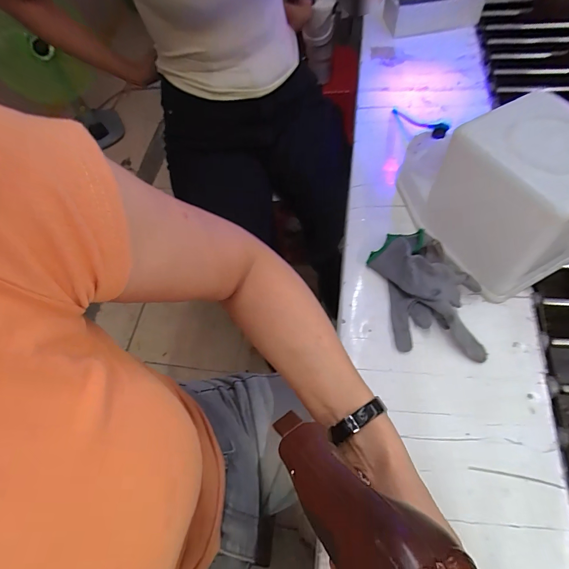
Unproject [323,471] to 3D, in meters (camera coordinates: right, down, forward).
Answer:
(0.022, 0.108, 0.212)

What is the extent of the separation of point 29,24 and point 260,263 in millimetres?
735

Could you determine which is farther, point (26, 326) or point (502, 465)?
point (502, 465)

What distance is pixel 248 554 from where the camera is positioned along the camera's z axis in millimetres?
379

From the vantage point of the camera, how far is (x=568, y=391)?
0.439m

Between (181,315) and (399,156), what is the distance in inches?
36.96

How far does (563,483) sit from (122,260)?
0.450m

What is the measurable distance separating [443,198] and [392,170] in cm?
13.0

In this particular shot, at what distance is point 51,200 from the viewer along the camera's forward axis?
14.4cm

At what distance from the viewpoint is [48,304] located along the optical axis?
6.09 inches

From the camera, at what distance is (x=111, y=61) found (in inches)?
28.19

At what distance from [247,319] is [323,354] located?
0.072m

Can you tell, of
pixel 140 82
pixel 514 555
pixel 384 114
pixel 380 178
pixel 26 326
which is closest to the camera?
pixel 26 326

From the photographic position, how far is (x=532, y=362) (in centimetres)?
42.4

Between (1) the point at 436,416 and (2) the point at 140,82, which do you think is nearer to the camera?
(1) the point at 436,416

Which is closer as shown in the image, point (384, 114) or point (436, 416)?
point (436, 416)

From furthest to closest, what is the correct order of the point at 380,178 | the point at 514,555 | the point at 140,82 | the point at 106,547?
the point at 140,82, the point at 380,178, the point at 514,555, the point at 106,547

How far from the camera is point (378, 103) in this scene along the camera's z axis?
703 mm

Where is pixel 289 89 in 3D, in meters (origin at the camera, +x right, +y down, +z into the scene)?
(0.010, -0.385, 0.728)

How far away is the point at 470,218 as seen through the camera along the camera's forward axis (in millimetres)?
496

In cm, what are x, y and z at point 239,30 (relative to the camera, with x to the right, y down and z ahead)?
(-7.5, -42.0, 60.9)

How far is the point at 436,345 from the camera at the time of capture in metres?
0.440

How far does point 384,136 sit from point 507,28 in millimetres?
581
